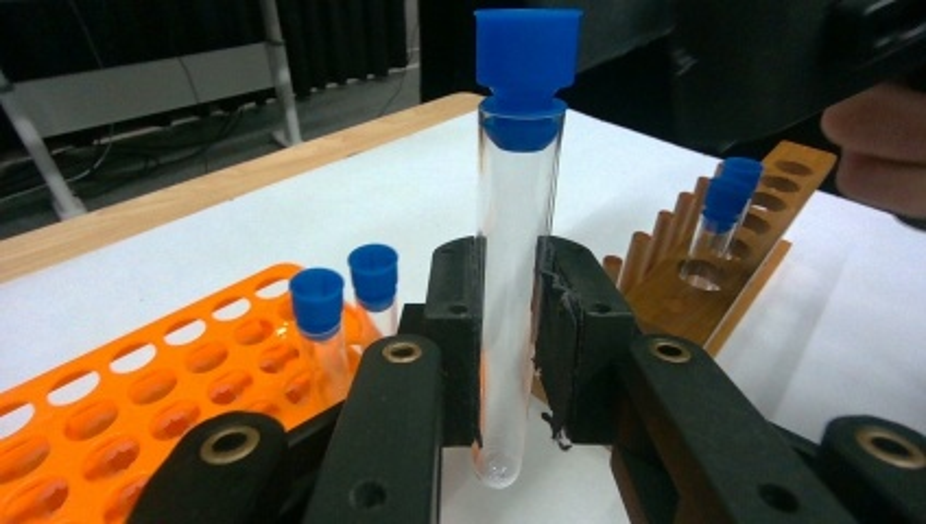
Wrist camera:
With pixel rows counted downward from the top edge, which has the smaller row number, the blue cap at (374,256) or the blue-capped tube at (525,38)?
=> The blue-capped tube.
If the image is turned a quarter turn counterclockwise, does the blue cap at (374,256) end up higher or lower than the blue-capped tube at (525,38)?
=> Lower.
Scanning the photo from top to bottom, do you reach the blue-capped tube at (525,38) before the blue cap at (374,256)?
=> Yes.
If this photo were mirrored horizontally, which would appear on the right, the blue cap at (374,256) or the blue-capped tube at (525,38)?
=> The blue cap.
